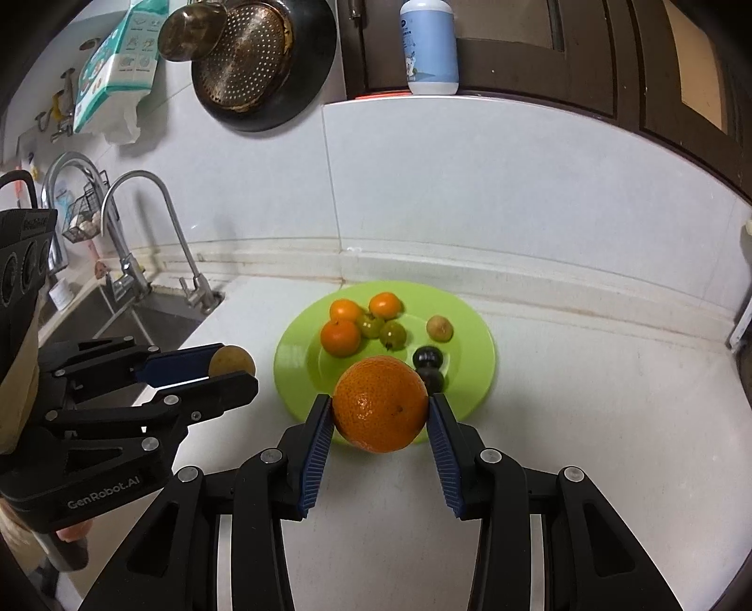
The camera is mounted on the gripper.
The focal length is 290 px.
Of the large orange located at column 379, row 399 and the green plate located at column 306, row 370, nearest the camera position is the large orange.
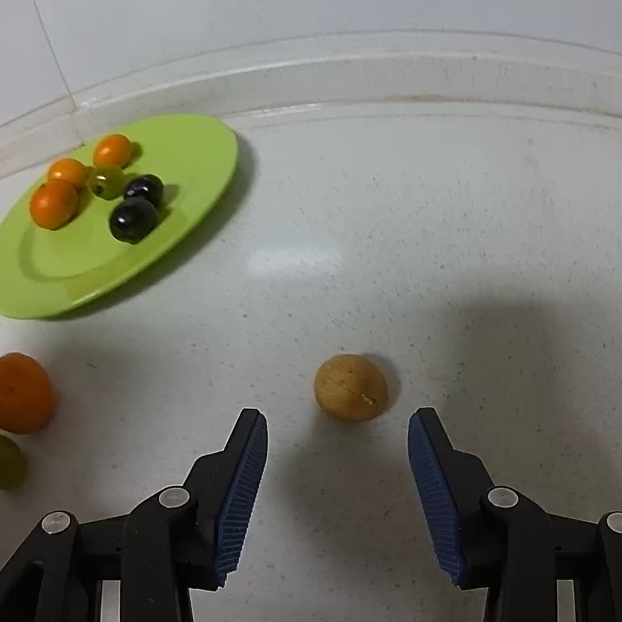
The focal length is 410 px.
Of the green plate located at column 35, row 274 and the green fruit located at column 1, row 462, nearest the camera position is the green fruit.
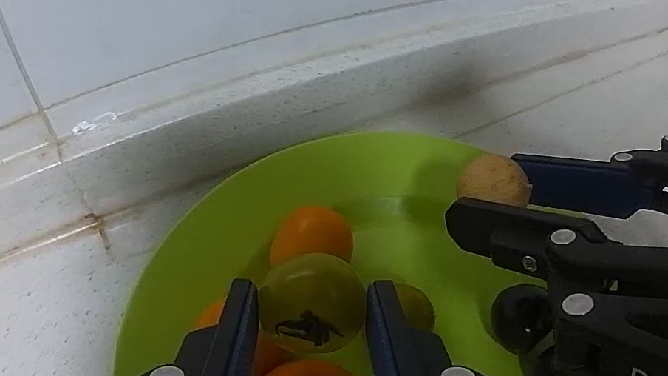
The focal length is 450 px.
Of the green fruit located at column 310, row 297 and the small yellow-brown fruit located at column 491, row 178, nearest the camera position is the green fruit.
